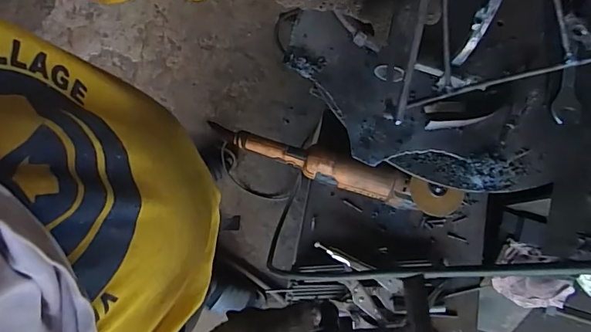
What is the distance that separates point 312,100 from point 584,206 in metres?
0.905

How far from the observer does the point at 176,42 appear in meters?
1.376

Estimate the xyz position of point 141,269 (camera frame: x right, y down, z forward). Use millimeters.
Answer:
(-103, 69, 294)

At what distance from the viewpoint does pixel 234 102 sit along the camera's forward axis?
53.28 inches

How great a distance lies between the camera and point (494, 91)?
49.2 centimetres

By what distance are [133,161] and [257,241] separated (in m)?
1.019

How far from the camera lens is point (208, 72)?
135.7 cm

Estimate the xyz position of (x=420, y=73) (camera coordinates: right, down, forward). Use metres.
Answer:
(0.138, -0.102, 0.483)

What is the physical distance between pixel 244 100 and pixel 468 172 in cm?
95.8

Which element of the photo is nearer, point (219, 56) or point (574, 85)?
point (574, 85)

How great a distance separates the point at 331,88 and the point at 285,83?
904 mm

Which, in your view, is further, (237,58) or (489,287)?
(237,58)

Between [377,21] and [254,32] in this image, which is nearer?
[377,21]

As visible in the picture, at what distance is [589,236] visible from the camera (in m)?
0.504

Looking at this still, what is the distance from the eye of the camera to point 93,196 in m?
0.257

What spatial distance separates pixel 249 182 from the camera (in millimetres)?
1296

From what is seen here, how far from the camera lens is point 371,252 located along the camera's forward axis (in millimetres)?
759

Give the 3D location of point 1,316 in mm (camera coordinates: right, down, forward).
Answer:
(-136, 70, 203)

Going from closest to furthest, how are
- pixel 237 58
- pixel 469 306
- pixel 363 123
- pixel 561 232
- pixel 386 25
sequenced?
pixel 386 25, pixel 363 123, pixel 561 232, pixel 469 306, pixel 237 58

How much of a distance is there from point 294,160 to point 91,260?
51.0cm

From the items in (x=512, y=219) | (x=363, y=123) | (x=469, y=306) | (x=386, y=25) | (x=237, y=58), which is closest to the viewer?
(x=386, y=25)

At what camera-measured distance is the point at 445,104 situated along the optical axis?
0.482 meters

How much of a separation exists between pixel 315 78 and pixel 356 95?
0.048 metres
